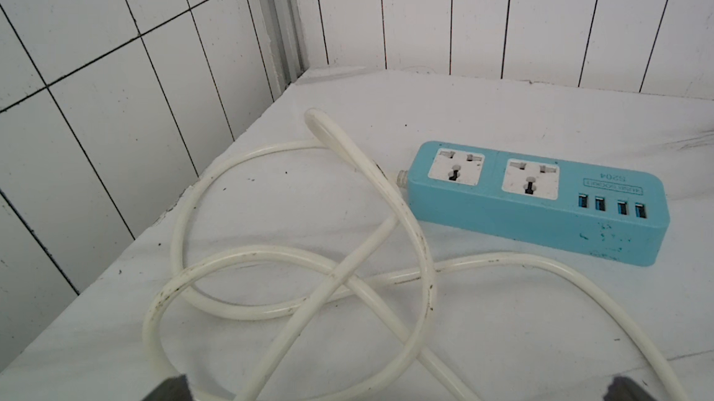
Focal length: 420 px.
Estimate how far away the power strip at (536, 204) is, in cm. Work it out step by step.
Actual size ≈ 5.4 cm
Opposite edges: (529, 241), (546, 158)
Size in pixels = √((546 − 529)² + (241 − 158)²) = 85 px
Depth = focal length × actual size / size in pixels = 420 × 5.4 / 85 = 26.7 cm
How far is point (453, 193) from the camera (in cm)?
26.1
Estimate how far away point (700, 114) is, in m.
0.367
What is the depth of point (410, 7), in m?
0.429
